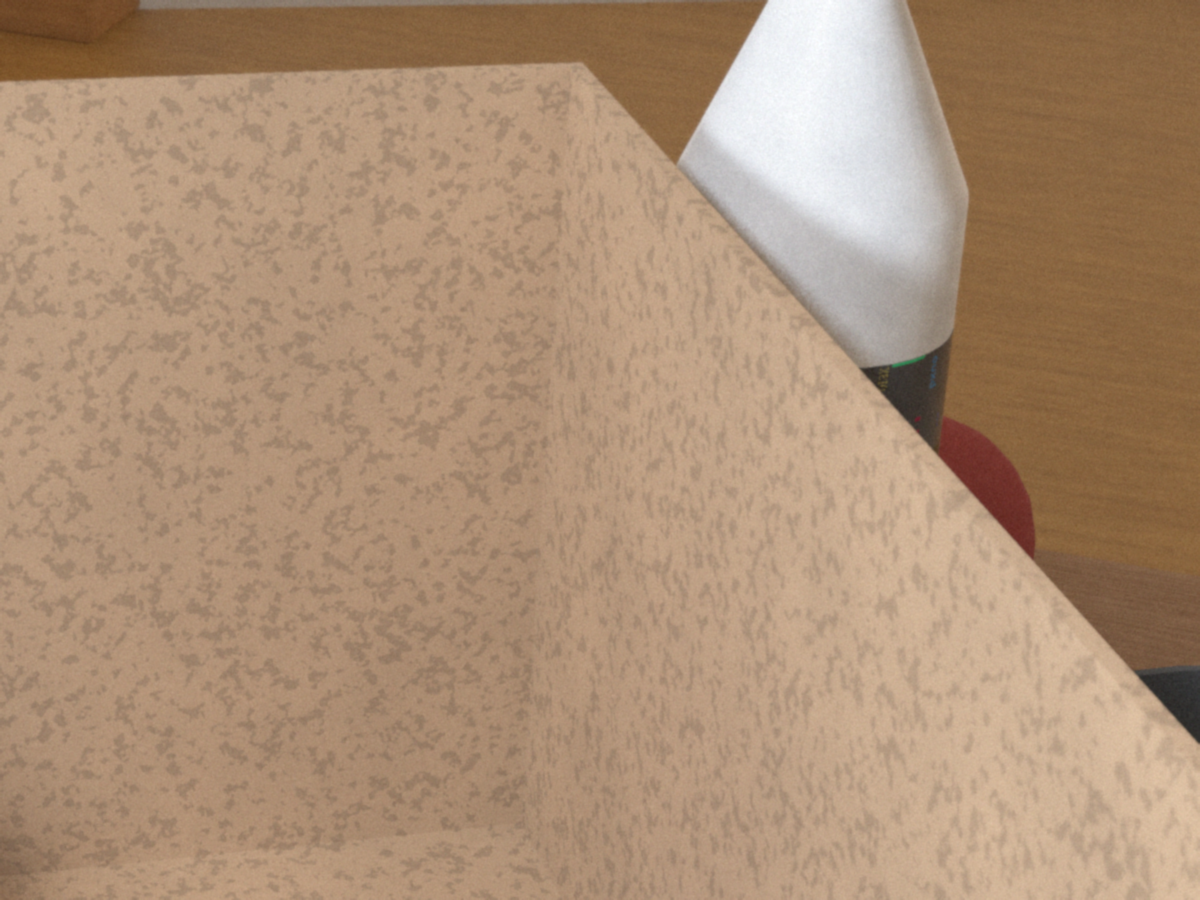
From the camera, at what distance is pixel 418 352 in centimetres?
85.4

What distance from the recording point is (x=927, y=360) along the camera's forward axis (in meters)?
0.865

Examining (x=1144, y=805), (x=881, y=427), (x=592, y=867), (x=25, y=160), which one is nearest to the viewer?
(x=1144, y=805)

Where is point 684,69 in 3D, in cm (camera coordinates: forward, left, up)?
(410.2, -10.3, 46.3)

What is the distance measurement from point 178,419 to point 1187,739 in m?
0.363

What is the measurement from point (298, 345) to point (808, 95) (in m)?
0.142

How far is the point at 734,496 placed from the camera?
0.738 meters

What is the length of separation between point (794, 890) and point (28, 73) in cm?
333.0

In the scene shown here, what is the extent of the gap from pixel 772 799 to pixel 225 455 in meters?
0.195

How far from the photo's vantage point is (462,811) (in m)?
0.917

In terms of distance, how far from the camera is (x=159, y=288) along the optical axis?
32.50 inches

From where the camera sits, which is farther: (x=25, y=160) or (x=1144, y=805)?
(x=25, y=160)

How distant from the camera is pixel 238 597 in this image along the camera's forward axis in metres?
0.868

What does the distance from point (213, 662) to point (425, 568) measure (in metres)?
0.060

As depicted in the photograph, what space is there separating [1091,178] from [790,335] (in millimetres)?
3200

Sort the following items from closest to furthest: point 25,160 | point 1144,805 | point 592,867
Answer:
point 1144,805 → point 25,160 → point 592,867

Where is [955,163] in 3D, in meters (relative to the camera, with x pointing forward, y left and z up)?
(0.861, -0.091, 0.073)

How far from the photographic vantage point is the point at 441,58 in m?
4.078

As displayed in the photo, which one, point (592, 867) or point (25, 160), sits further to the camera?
point (592, 867)

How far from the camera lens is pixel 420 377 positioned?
857mm

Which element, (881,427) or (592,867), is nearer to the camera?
(881,427)

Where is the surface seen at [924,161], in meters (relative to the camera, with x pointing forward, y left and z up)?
(0.846, -0.081, 0.072)

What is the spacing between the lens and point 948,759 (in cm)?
63.2
